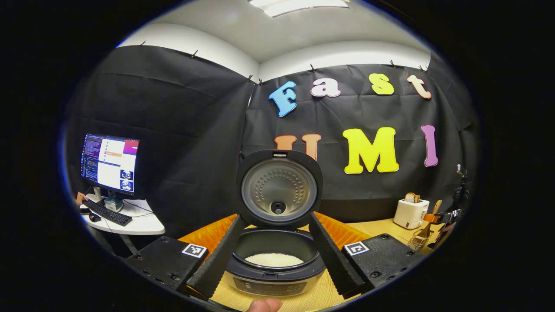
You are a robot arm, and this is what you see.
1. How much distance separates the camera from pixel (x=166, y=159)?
62.7 centimeters
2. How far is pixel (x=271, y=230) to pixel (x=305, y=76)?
119.6 centimeters
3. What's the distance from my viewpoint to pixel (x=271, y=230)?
31.9 centimeters
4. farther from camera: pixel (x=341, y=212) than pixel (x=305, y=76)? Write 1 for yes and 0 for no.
0
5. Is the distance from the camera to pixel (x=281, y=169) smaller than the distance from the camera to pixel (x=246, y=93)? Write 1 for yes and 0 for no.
1
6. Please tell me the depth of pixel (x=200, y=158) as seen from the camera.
81.1 centimeters
